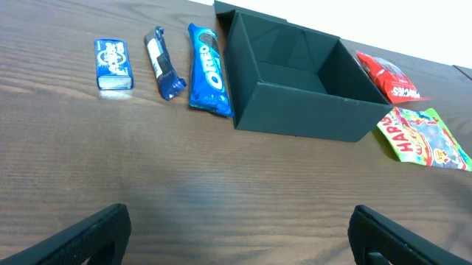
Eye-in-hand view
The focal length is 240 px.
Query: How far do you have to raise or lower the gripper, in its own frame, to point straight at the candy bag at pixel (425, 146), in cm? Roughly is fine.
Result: 12cm down
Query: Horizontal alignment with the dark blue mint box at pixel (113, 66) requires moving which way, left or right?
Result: Left
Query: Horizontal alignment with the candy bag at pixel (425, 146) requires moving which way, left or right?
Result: Right
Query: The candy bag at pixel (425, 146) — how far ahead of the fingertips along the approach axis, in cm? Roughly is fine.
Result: Approx. 27cm
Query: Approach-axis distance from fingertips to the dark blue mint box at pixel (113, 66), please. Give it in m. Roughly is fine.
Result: Approx. 0.22m
